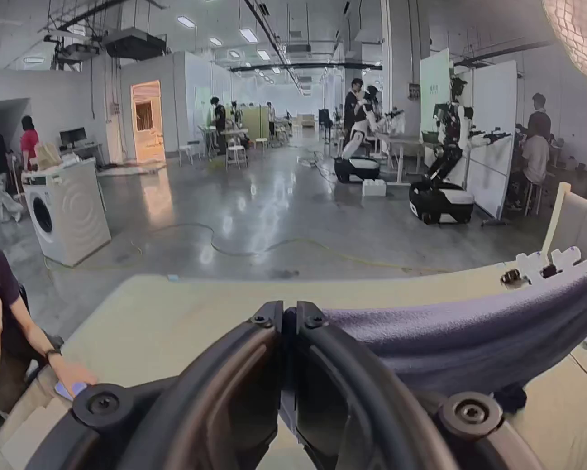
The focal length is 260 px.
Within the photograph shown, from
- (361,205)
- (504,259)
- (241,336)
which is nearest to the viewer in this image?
(241,336)

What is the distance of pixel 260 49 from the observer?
564.9 cm

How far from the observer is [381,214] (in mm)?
2744

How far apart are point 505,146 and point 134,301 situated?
3255 mm

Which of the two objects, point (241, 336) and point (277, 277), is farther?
point (277, 277)

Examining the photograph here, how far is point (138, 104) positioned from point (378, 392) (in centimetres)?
776.7

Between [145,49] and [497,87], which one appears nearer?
[497,87]

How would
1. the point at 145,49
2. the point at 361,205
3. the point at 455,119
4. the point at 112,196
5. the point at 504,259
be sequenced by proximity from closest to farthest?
the point at 504,259 < the point at 455,119 < the point at 361,205 < the point at 112,196 < the point at 145,49

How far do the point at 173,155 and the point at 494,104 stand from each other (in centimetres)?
689.9

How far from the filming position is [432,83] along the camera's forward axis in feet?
10.153

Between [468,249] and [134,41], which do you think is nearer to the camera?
[468,249]

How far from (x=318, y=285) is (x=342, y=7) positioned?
7.557m

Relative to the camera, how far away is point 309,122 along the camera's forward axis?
5936 millimetres

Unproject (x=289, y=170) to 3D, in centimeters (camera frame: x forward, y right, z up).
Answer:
(466.7, -7.6, 118.9)

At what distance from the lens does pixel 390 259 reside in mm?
1945

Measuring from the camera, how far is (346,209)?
291.3 cm

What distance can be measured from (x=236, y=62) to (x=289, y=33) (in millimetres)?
1852

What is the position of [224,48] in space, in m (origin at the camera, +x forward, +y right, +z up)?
(5.656, -1.967, 5.102)

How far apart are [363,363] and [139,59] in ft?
26.136

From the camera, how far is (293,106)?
20.333 feet

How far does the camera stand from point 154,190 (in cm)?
382.4

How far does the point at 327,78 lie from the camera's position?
18.746 ft

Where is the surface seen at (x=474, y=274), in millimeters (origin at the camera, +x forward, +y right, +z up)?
(911, 762, -195)
